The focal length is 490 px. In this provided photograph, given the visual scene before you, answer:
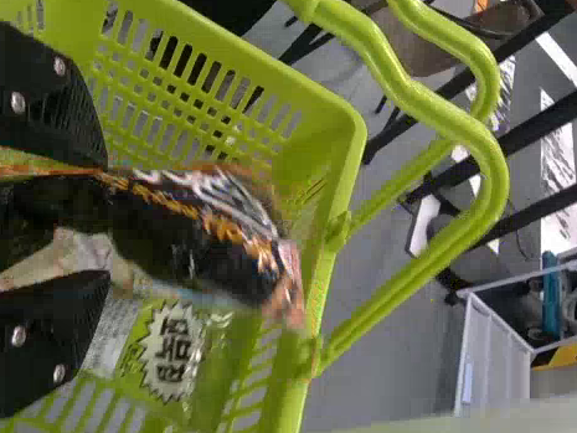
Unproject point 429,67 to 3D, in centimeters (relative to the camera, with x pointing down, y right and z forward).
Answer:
(-47.7, 45.1, 157.0)

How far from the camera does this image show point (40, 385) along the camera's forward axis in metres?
0.14

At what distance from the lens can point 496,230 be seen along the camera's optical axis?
72.78 inches

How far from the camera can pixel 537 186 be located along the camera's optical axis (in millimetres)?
2867

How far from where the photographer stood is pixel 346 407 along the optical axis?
56.89 inches

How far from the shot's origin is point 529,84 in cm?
349.0

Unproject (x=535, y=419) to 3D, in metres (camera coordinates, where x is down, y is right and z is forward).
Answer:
(0.079, 0.096, 0.191)

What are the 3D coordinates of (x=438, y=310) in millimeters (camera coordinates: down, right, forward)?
(358, 567, 1862)

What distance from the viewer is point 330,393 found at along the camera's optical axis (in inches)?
56.25

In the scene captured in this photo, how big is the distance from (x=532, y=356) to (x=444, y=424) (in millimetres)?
1968

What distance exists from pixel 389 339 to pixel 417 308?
0.688ft

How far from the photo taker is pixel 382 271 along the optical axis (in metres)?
1.77

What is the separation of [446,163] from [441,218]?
355 millimetres

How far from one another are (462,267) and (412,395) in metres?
0.61

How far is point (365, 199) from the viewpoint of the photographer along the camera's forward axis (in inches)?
73.00

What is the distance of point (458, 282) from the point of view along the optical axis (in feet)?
6.47
